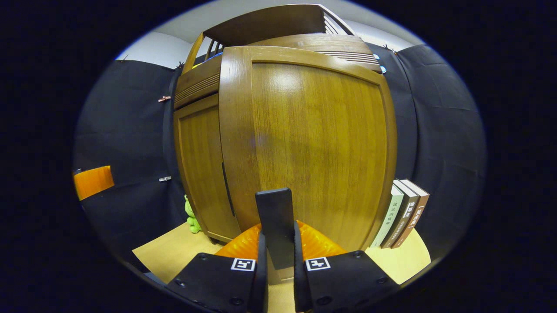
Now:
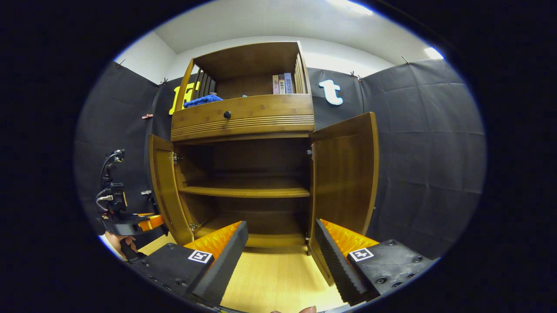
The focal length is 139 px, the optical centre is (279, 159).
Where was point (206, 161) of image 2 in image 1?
hidden
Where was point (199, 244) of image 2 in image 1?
on the gripper
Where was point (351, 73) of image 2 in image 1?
[385, 46]
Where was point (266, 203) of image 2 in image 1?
hidden
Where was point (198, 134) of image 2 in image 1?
[205, 92]
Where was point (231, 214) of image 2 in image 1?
hidden
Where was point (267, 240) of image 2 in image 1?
hidden
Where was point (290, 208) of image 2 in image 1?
hidden
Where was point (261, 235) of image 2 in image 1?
hidden
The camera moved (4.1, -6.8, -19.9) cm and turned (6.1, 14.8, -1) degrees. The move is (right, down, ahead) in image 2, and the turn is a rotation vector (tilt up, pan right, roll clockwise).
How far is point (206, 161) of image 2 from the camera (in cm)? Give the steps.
In image 1: hidden, so can't triangulate
Depth ≈ 77.3 cm
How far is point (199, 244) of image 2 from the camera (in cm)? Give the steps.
In image 1: it moves with the camera, so can't triangulate
Depth ≈ 8.2 cm
